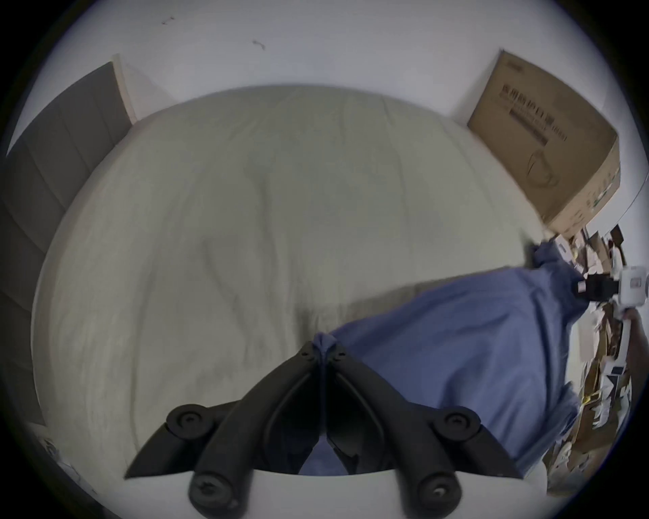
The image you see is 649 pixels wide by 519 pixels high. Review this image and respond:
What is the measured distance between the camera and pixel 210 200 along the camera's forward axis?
0.187 metres

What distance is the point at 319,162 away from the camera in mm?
236

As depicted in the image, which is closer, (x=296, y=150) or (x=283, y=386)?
(x=283, y=386)

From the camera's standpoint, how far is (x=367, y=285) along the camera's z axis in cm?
17.0

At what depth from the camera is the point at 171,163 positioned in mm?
213

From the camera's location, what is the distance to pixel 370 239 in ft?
0.628

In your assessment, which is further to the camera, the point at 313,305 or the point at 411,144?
the point at 411,144

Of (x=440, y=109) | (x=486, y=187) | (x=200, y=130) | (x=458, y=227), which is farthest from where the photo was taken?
(x=440, y=109)

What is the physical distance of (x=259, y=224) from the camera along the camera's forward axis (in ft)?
0.596

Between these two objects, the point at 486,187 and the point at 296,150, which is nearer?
the point at 296,150

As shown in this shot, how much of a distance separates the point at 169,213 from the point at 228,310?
146mm

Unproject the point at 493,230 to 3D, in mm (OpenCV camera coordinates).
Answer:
(290, -51, 245)

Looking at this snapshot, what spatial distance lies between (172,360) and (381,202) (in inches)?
10.69

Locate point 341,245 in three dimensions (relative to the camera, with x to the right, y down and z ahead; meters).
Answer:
(0.017, -0.014, 0.184)

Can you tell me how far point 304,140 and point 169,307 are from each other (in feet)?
0.934

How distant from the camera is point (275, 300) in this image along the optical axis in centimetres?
15.3

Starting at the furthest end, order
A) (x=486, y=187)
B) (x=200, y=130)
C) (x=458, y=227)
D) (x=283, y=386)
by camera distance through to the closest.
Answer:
(x=486, y=187)
(x=200, y=130)
(x=458, y=227)
(x=283, y=386)

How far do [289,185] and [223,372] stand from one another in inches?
7.87

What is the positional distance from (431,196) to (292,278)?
0.230m

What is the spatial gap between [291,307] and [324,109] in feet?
1.341

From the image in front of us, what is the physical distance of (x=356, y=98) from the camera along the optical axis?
41.9cm

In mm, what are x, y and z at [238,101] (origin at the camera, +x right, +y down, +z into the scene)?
(-215, -395, 337)

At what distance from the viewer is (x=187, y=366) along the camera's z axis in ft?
0.379
